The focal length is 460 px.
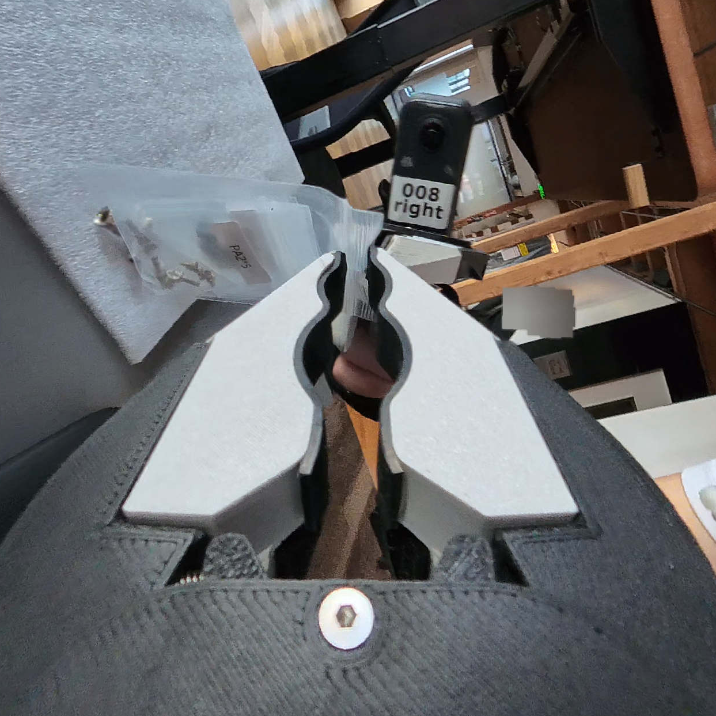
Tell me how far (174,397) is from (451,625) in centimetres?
5.7

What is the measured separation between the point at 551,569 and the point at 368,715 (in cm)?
2.8

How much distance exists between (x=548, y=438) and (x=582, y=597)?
0.02 m

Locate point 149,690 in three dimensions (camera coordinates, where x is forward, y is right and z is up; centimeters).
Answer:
(5.0, -2.0, -3.1)

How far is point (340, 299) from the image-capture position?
12.8 centimetres

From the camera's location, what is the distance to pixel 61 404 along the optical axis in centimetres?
14.9

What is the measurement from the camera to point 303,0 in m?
4.03

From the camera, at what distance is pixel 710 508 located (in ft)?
1.13

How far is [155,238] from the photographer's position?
0.17 meters

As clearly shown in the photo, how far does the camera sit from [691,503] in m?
0.36

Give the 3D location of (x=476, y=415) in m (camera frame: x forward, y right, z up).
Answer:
(0.081, 0.020, -0.009)

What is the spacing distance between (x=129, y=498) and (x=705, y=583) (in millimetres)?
76

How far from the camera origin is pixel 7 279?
0.459ft

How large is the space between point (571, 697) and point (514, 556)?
0.02 m

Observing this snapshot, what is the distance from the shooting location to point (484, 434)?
7.8 centimetres

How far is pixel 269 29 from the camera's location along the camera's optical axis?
2850mm

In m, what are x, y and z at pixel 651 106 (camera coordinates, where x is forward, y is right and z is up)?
(0.605, 0.414, 0.358)
